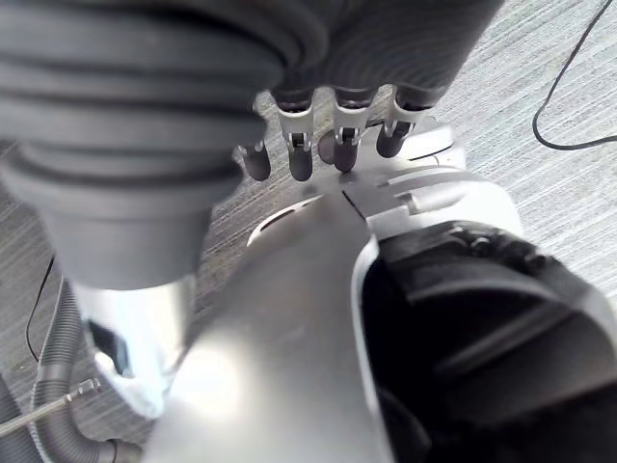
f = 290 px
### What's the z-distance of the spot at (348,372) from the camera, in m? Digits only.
0.040

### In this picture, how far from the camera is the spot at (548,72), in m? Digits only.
0.534

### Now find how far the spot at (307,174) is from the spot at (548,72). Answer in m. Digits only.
0.641

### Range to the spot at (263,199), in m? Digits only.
0.648

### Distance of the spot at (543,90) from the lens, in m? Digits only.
0.544

